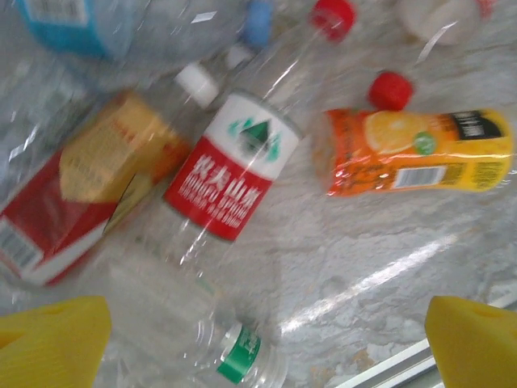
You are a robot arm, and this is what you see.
The lateral shift required before the jaws line up with the white cap @ 195,78 is 2.0 inches to the left.
From the end effector fingertips to the orange-label juice bottle @ 365,151 it is 5.7 inches.
Measured sideways from the fingers, the position of the red-and-white label @ 246,145 is 0.5 inches to the left.
For the fingertips to be even with the red-and-white label @ 246,145, the arm must advance 5.1 inches.
